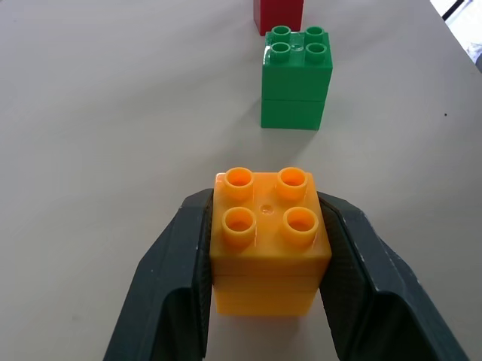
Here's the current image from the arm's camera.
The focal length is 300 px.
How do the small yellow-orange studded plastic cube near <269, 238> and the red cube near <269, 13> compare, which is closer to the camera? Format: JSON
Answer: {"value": "small yellow-orange studded plastic cube"}
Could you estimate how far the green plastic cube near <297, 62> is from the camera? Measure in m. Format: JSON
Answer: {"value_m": 0.14}
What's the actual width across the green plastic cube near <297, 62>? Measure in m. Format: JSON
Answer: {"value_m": 0.03}
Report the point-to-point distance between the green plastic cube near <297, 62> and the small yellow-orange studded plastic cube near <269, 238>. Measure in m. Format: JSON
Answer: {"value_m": 0.09}
